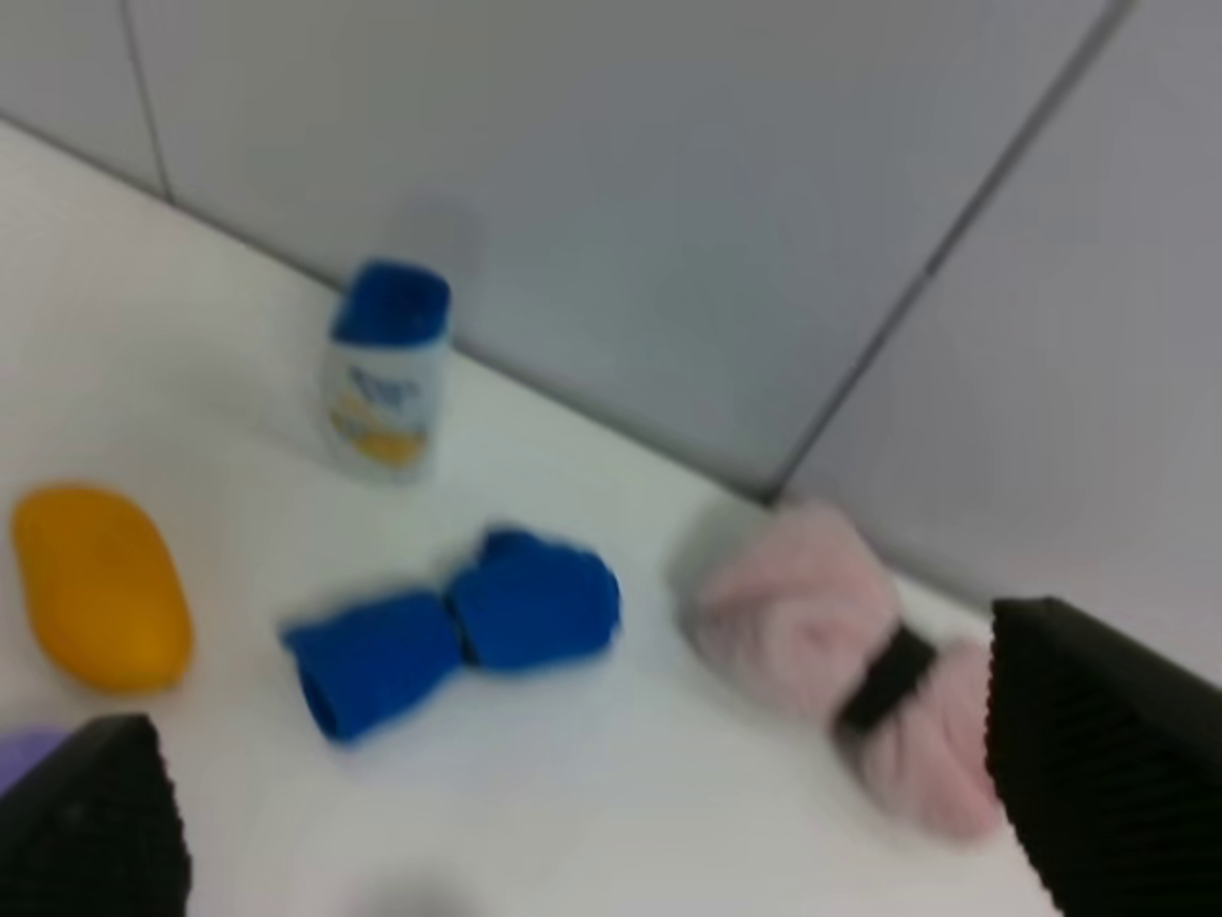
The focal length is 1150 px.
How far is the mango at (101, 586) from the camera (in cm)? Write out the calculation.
True size ~ 9.8 cm
Edge pixels: (75, 483), (128, 693)
Apparent size = sqrt((128 - 75)**2 + (693 - 483)**2) = 217 px
Depth = focal length * true size / apparent size = 1150 * 9.8 / 217 = 51.9 cm
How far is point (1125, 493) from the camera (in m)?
0.53
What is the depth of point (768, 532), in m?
0.55
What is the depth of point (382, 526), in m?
0.59
